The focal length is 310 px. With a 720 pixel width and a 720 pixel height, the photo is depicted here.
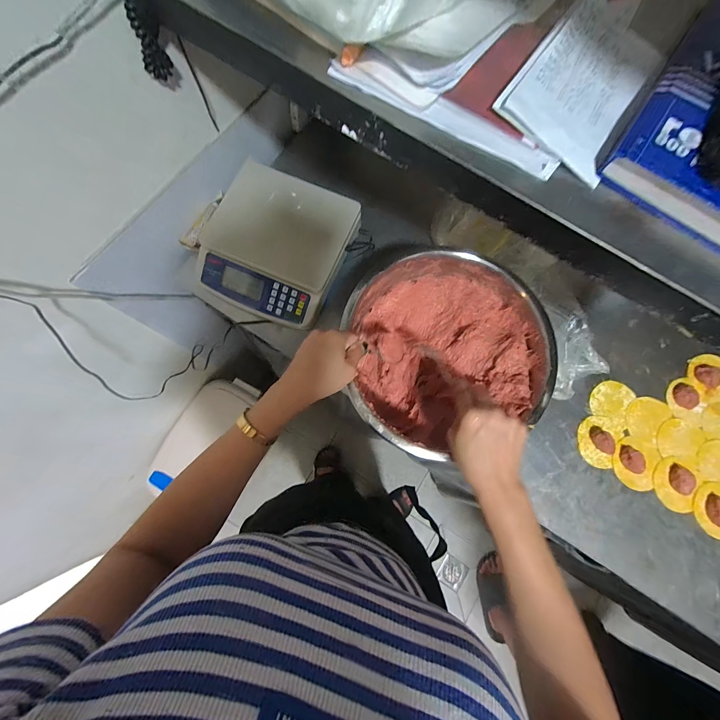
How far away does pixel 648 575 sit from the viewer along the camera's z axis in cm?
48.0

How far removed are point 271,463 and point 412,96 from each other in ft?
3.94

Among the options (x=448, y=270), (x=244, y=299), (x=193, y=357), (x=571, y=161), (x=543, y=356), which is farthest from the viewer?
(x=193, y=357)

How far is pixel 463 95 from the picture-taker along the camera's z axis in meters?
0.27

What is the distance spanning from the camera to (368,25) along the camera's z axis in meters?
0.23

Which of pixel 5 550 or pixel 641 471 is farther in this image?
pixel 5 550

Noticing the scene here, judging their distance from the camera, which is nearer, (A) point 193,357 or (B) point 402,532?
(A) point 193,357

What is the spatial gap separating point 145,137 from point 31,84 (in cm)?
12.4

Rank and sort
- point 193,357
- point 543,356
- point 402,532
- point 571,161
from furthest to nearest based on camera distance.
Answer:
point 402,532 → point 193,357 → point 543,356 → point 571,161

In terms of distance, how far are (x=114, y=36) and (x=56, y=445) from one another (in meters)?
0.60

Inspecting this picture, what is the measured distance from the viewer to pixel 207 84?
0.44 meters

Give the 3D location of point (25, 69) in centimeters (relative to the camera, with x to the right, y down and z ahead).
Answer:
(-30.3, -26.3, 28.4)

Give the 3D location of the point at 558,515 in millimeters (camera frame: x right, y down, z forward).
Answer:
(311, 244, 492)

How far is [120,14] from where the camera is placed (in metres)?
0.33

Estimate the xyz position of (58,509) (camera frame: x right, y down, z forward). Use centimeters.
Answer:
(-58.1, 28.8, 60.4)

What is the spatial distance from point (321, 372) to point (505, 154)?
0.26 metres

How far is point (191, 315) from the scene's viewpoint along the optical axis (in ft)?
1.94

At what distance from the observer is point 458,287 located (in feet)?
1.61

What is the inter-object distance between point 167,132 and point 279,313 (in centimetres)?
28.1

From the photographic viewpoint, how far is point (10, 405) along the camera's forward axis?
45.9cm

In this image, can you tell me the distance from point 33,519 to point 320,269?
0.69 m

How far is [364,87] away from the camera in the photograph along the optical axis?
27.2cm

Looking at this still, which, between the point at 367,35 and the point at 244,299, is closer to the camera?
the point at 367,35
